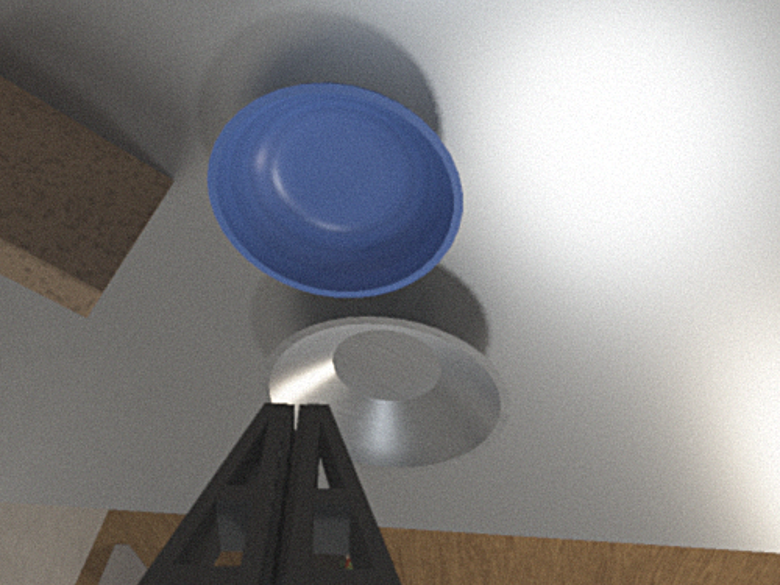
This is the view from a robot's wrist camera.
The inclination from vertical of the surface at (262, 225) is 38°.
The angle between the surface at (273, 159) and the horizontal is 20°.
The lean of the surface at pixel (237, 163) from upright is 35°.
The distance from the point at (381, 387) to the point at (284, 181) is 11.9 cm.
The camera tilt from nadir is 44°.
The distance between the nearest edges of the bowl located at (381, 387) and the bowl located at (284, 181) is 0.8 cm.
